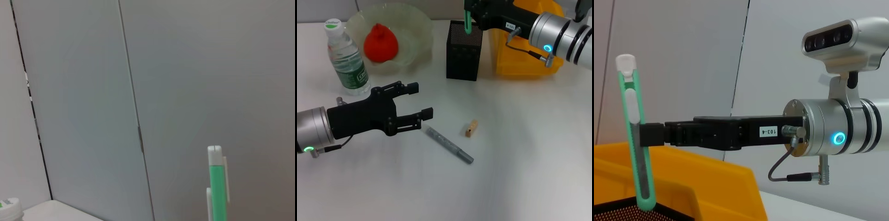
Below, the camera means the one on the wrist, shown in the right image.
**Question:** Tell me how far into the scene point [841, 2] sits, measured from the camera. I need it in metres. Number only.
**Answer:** 0.826

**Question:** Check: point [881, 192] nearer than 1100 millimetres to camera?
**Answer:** yes

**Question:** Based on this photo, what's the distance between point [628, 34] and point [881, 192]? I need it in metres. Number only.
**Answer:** 0.575

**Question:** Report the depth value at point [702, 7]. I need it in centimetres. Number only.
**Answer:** 71.9

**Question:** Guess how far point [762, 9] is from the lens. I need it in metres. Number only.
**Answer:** 0.890

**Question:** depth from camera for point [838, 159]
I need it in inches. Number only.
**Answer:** 32.7

